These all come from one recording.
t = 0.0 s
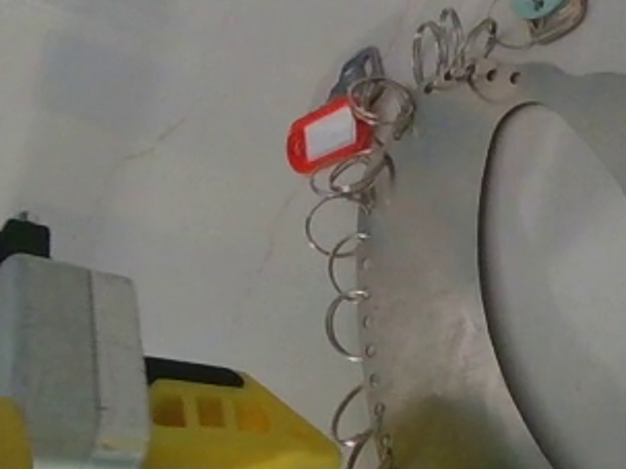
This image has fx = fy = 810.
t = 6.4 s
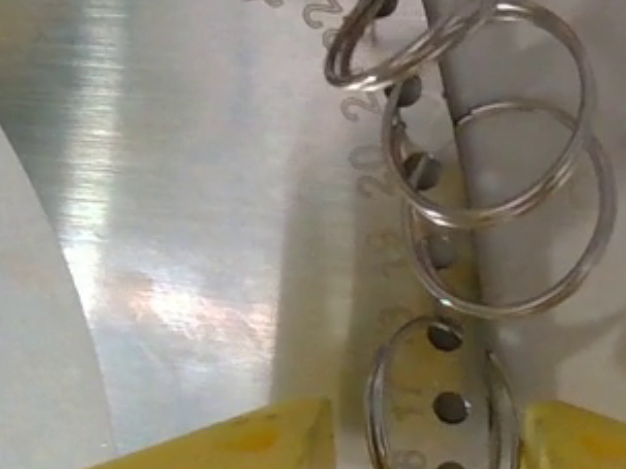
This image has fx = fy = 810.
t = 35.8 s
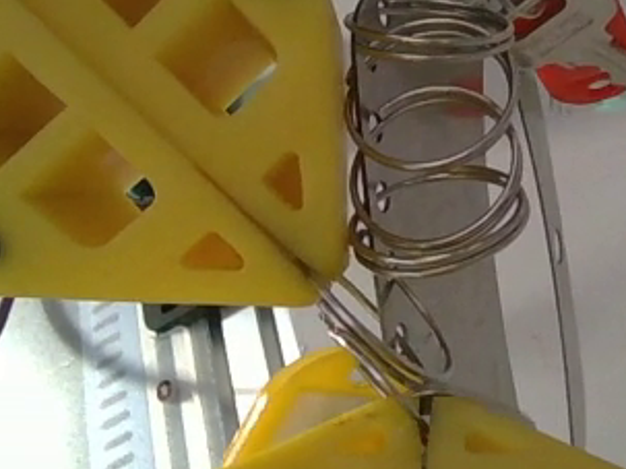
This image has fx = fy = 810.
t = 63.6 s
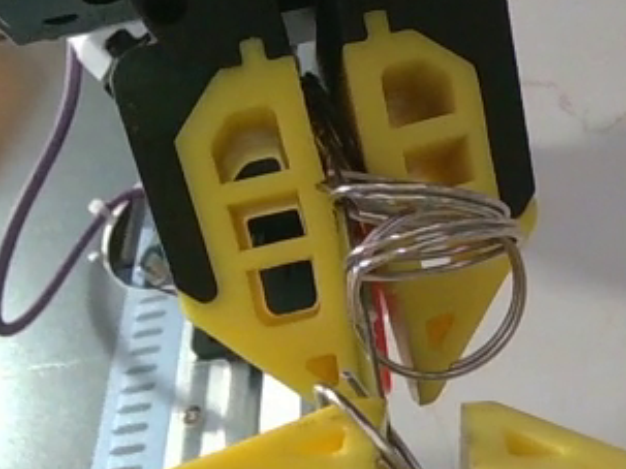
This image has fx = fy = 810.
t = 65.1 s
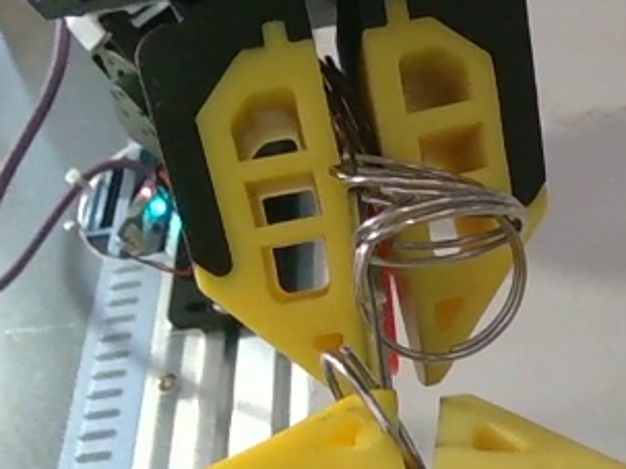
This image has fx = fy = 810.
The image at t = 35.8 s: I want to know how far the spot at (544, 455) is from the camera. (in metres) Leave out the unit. 0.077
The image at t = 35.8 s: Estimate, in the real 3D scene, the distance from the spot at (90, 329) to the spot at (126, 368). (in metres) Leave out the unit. 0.041
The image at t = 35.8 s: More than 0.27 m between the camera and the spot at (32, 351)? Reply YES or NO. YES
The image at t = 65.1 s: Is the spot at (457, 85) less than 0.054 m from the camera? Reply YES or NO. NO
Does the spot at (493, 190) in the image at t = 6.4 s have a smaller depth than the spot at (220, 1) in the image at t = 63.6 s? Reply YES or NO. YES
